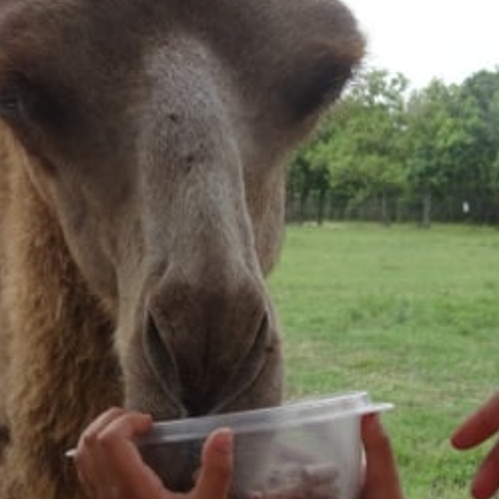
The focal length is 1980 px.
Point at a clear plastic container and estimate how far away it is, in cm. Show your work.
Pixel: (275, 477)
Edges: (159, 475), (361, 477)
Size in pixels = sqrt((361 - 159)^2 + (477 - 475)^2) = 202 px
True size: about 12.0 cm
Distance = focal length * true size / size in pixels = 1980 * 12.0 / 202 = 117.6 cm
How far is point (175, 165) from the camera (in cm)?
137.4
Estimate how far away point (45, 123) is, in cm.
148.3
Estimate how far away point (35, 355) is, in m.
1.588
